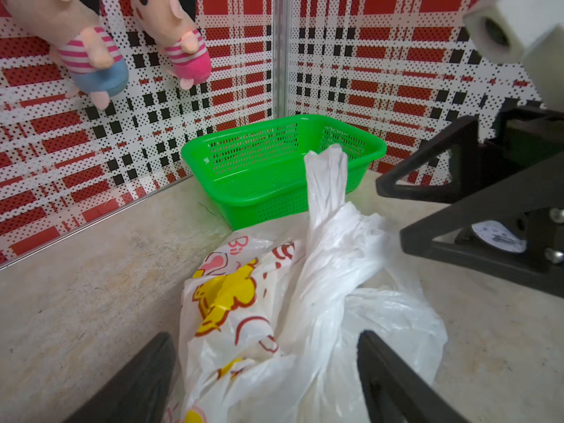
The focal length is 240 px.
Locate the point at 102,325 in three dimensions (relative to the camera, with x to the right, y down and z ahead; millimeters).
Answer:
(-231, 138, 288)

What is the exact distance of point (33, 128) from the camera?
35.5 centimetres

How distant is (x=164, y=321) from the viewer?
0.973ft

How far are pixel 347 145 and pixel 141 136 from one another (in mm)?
468

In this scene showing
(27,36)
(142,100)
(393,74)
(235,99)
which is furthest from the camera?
(235,99)

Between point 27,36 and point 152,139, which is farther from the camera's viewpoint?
point 152,139

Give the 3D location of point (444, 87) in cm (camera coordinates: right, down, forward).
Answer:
(33.6, -24.2, 52.2)

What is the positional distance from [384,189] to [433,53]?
46.7cm

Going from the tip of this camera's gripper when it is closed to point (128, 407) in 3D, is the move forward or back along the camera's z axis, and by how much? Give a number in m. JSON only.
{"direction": "back", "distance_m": 0.032}

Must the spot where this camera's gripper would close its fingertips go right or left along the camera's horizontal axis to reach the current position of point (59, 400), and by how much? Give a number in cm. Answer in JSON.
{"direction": "left", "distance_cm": 22.2}

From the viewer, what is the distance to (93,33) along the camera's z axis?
11.55 inches

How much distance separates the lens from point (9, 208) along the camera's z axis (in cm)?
36.8

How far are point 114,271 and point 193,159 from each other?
0.712 ft

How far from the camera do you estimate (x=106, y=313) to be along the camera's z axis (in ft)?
0.987

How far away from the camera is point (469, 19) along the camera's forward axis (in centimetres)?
13.5

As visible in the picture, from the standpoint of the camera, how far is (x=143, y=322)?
0.964ft

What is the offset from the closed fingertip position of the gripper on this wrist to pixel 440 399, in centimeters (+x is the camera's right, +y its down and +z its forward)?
(5.0, -0.3, -2.9)

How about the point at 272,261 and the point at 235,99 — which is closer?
the point at 272,261

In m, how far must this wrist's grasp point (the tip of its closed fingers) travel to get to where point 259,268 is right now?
0.089

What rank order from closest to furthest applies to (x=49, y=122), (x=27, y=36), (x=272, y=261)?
(x=272, y=261), (x=27, y=36), (x=49, y=122)

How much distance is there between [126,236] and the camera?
41.0 centimetres

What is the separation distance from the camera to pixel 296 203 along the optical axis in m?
0.428

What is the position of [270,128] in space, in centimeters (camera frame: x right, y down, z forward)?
(-3.0, -19.3, 58.7)

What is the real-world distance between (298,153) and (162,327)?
0.499 meters

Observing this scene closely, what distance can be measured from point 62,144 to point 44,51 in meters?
0.136

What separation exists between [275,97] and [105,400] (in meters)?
0.792

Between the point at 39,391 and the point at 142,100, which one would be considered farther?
the point at 142,100
